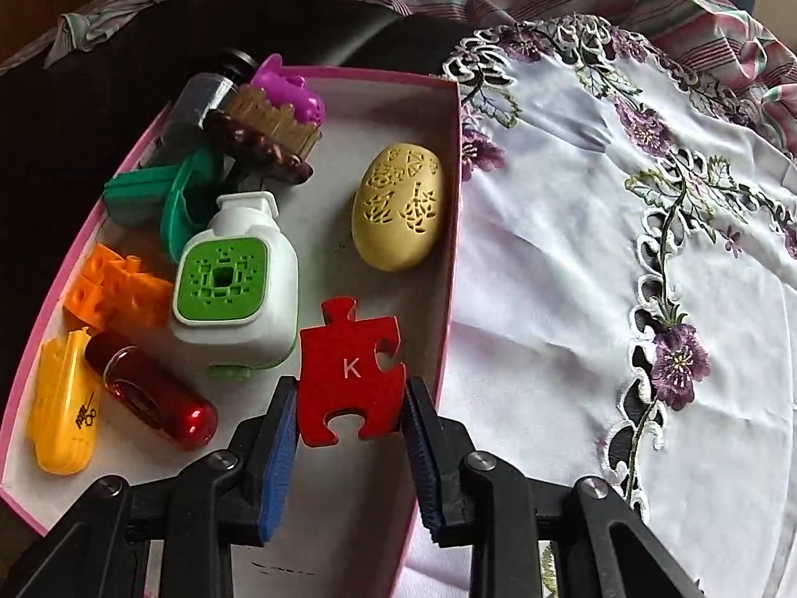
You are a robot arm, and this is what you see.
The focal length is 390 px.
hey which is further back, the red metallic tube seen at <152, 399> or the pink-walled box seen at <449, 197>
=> pink-walled box
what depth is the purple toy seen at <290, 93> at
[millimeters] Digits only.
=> 209
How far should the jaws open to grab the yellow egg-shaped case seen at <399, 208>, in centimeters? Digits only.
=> 4.3
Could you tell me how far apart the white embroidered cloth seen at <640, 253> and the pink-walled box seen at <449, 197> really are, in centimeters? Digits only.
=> 13.7
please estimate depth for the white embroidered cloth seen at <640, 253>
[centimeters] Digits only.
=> 19.1
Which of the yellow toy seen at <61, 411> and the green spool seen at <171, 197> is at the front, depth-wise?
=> yellow toy
